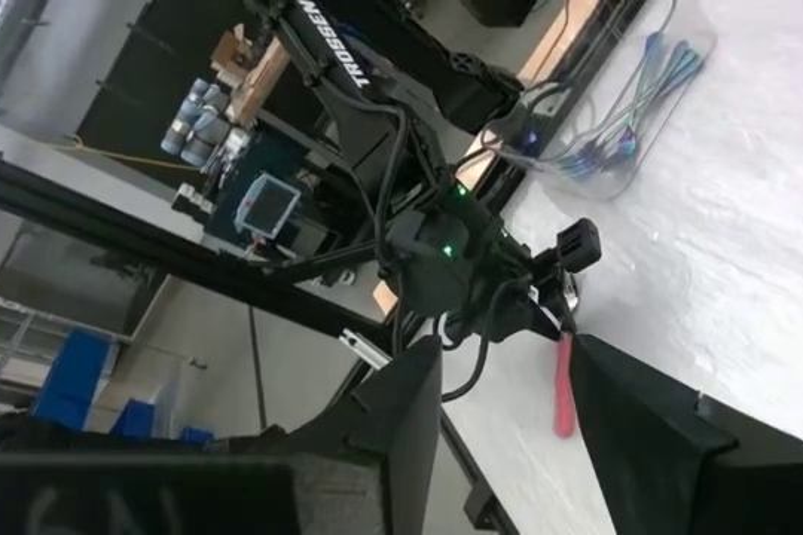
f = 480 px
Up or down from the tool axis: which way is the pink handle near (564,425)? down
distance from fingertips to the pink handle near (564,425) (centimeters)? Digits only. 38.7
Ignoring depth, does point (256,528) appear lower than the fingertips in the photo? yes
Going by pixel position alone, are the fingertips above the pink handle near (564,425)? yes
